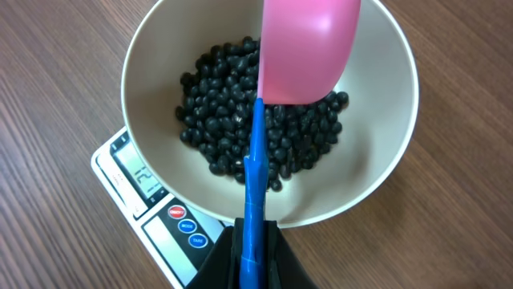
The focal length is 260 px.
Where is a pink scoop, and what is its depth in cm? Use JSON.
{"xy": [309, 27], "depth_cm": 10.3}
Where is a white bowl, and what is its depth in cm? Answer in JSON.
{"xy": [184, 26], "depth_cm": 18.0}
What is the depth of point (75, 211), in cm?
23.2
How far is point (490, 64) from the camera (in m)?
0.257
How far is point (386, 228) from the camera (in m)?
0.223
